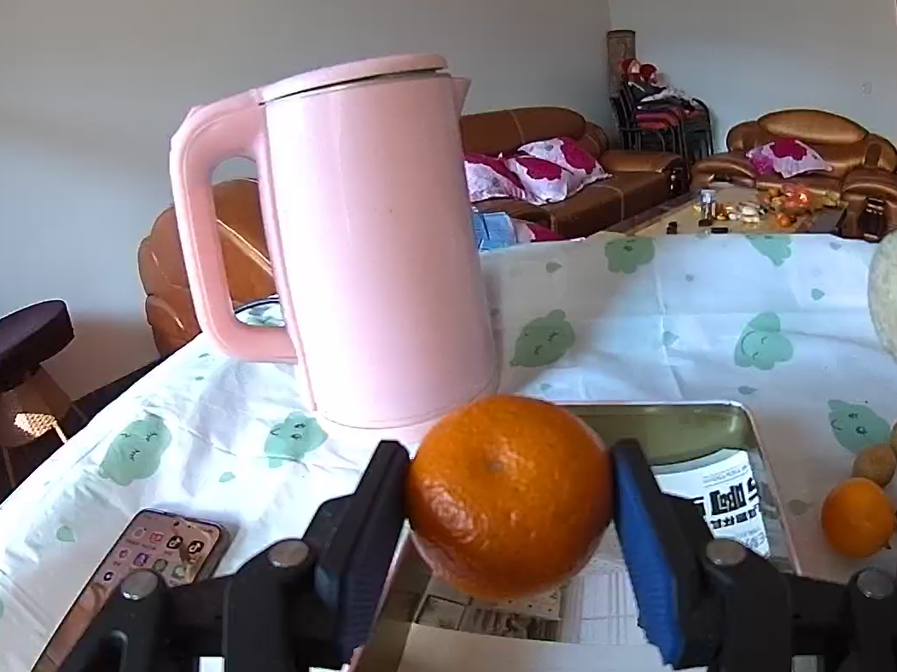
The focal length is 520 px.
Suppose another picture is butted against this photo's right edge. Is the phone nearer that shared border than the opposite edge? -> no
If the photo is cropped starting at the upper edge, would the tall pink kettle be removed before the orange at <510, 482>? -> yes
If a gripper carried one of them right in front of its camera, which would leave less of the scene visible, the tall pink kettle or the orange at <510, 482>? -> the tall pink kettle
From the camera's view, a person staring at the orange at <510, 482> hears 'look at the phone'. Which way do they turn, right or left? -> left
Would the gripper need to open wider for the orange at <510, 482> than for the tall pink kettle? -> no
